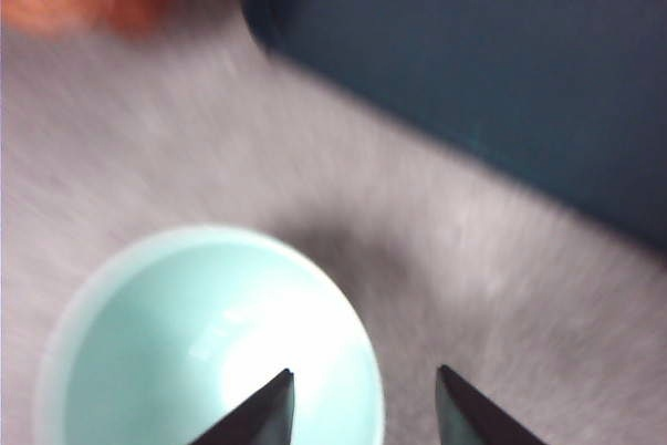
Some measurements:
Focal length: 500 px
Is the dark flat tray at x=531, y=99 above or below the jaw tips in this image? Above.
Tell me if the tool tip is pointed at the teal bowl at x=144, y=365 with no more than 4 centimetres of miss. Nope.
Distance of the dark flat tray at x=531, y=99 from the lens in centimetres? Approx. 20 centimetres.
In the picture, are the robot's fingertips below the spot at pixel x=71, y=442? Nope.
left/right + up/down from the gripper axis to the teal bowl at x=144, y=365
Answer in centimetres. Left: 9 centimetres, down: 4 centimetres.
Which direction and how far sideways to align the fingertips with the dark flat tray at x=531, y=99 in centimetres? Right: 7 centimetres.
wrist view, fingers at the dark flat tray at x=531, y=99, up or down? Up.
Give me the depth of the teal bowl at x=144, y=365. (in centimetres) Approx. 20 centimetres.
